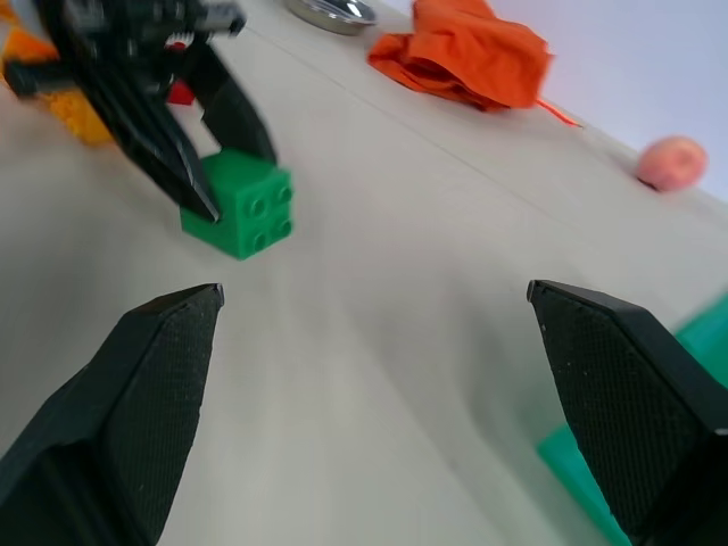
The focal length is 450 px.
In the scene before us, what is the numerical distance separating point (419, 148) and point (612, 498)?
37.2 cm

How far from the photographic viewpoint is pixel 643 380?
0.065m

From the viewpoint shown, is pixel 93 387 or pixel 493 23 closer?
pixel 93 387

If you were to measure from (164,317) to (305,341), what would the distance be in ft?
0.444

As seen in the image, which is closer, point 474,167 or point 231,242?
point 231,242

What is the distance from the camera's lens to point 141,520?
0.064 metres

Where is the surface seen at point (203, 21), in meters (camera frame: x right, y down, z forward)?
(-0.067, -0.108, 0.192)

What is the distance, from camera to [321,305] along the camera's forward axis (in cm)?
22.6

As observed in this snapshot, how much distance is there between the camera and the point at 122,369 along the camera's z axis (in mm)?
63

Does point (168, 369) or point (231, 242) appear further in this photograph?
point (231, 242)

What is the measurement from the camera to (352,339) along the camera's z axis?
21.7 centimetres

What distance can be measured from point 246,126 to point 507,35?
413mm

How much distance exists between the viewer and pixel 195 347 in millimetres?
87

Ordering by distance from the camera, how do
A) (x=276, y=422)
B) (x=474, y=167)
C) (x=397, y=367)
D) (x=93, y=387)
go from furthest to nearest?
(x=474, y=167) → (x=397, y=367) → (x=276, y=422) → (x=93, y=387)

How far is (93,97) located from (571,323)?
0.583ft

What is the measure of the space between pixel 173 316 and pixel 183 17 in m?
0.158

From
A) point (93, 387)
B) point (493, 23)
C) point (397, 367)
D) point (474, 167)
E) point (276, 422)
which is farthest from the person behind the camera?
point (493, 23)

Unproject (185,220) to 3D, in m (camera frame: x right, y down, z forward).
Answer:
(-0.074, -0.022, 0.193)

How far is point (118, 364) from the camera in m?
0.064

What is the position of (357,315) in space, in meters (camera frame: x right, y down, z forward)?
(0.000, 0.022, 0.229)

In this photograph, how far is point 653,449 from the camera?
6.4cm

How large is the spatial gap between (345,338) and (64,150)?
0.589 feet

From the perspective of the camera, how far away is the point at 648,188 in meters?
0.575
